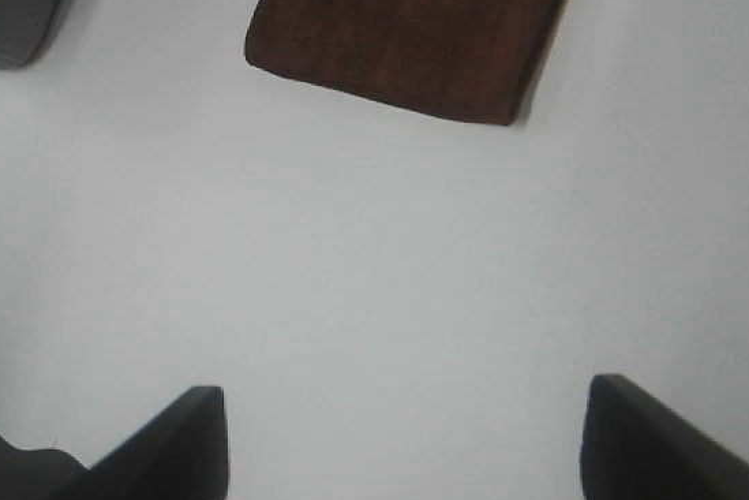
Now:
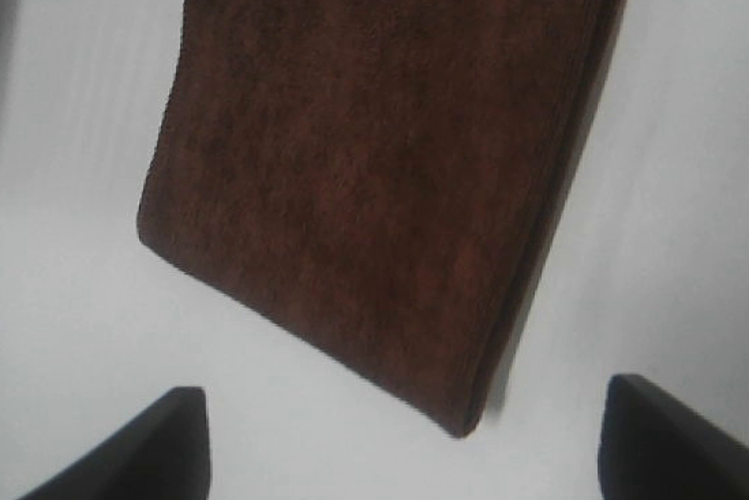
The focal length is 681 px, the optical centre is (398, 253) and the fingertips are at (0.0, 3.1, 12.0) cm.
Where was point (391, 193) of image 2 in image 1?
out of view
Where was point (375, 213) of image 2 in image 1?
[445, 6]
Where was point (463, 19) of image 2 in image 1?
out of view
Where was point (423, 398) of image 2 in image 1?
[479, 107]
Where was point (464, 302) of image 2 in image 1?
[508, 46]
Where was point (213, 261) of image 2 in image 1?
[310, 60]
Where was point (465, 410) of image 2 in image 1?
[508, 108]
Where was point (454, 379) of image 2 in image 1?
[503, 87]
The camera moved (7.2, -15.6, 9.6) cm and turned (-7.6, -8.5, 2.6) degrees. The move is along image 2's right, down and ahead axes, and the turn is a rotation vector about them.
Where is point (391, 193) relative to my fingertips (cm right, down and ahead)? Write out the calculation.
Match in image 1: out of view, so can't triangulate
Estimated depth ~ 21.5 cm
Right of the camera = (x - centre x) * depth / focal length = (391 - 398) * 21.5 / 681 = -0.2 cm
Down from the camera = (y - centre y) * depth / focal length = (193 - 253) * 21.5 / 681 = -1.9 cm
Offset = (right, down, depth) - fingertips = (-0.2, -1.9, 21.5) - (0.0, 3.1, 12.0) = (-0.2, -5.0, 9.5) cm
Between the fingers? no
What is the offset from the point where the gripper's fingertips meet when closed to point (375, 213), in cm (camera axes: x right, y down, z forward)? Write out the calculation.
Match in image 1: (445, 6)
Lens distortion: small
Without the rotation = (445, 6) rotated by (7.6, 8.5, -2.6) degrees = (540, -113)
Parallax in y = -113 - 213 = -326 px
Pixels from centre = -113 - 253 = -366 px
Depth = (focal length * move down - pixels from centre * move ahead) / parallax = (681 * (-15.6) - (-366) * 9.6) / (-326) = (-10623.6 - (-3513.6)) / (-326) = -7110 / (-326) = 21.8 cm
Right of the camera = (x - centre x) * depth / focal length = (375 - 398) * 21.8 / 681 = -0.7 cm
Down from the camera = (y - centre y) * depth / focal length = (213 - 253) * 21.8 / 681 = -1.3 cm
Offset = (right, down, depth) - fingertips = (-0.7, -1.3, 21.8) - (0.0, 3.1, 12.0) = (-0.7, -4.4, 9.8) cm
Between the fingers? no
